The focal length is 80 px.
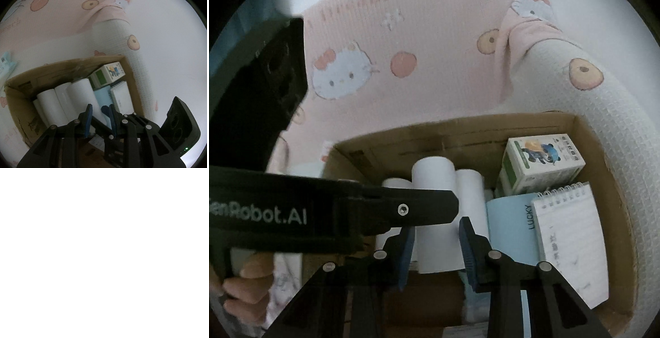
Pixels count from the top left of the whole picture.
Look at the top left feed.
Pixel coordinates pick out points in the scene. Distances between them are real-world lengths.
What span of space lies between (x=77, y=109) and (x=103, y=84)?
3.43 inches

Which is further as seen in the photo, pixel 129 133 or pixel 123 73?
pixel 123 73

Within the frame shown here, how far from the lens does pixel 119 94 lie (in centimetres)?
21.1

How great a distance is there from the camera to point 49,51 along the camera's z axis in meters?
0.228

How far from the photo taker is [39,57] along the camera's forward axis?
0.664ft

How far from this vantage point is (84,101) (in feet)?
0.460

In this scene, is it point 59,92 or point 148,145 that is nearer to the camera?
point 148,145

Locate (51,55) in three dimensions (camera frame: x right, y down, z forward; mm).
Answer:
(-193, -117, 235)

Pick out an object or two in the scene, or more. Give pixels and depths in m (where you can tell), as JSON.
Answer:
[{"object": "cardboard box", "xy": [42, 75]}, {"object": "blue packet", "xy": [5, 64]}, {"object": "white paper roll", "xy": [83, 95], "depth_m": 0.140}]

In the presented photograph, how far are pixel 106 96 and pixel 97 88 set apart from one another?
0.102 ft

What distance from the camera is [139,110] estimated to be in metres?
0.251

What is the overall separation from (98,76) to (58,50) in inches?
8.26

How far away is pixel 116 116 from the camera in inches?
3.71

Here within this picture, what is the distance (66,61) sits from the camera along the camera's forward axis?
94mm

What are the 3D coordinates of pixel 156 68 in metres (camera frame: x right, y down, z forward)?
(0.225, -0.075, 0.276)

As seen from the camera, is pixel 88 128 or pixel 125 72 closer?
pixel 88 128

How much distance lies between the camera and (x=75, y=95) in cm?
13.7

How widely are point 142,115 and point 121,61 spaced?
0.199m
